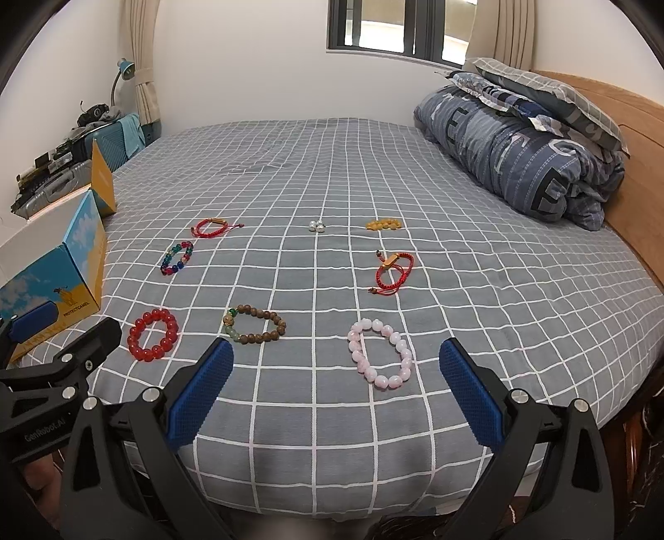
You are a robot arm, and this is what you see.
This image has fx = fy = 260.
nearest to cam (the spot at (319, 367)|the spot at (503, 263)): spot at (319, 367)
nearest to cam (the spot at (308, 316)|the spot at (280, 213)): spot at (308, 316)
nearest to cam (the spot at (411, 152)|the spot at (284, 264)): spot at (284, 264)
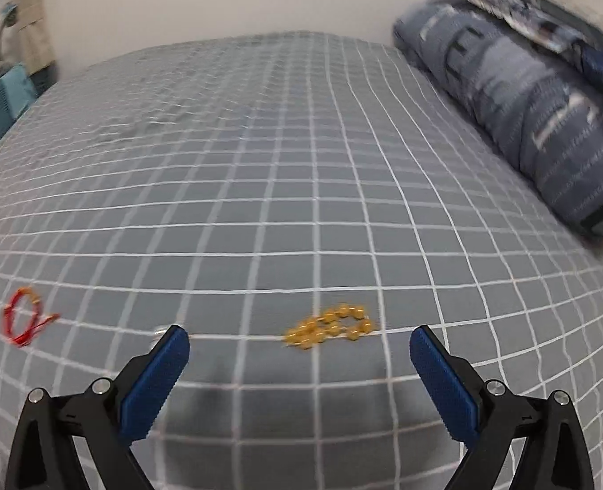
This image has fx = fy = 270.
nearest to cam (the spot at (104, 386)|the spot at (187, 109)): spot at (104, 386)
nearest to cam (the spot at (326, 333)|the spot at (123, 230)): spot at (326, 333)
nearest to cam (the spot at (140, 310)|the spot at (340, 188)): spot at (140, 310)
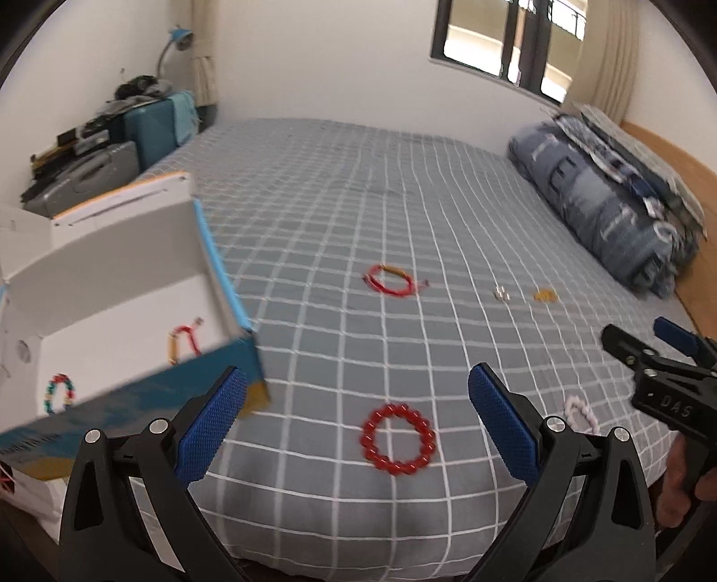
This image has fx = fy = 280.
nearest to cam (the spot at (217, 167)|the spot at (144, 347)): spot at (144, 347)
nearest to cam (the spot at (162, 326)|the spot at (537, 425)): spot at (537, 425)
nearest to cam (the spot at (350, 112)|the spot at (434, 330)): spot at (434, 330)
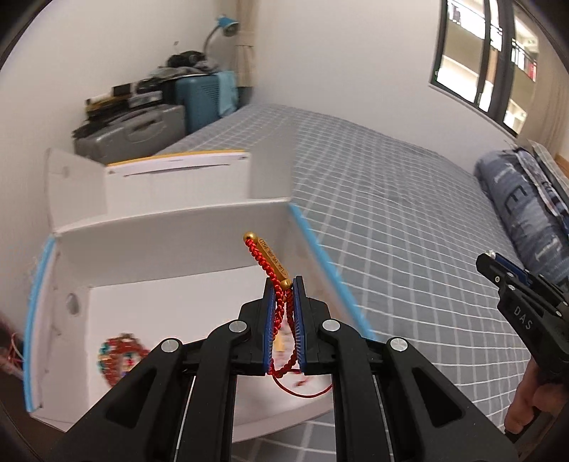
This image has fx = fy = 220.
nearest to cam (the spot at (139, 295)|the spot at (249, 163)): spot at (139, 295)
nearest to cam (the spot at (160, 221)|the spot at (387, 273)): spot at (160, 221)
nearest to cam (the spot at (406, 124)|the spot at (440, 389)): spot at (440, 389)
